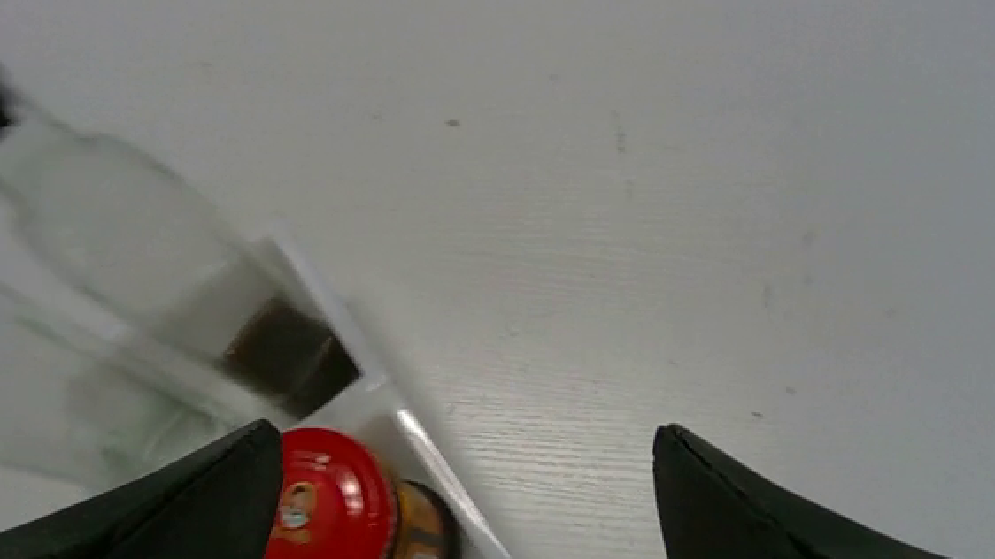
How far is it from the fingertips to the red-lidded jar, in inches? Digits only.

4.2

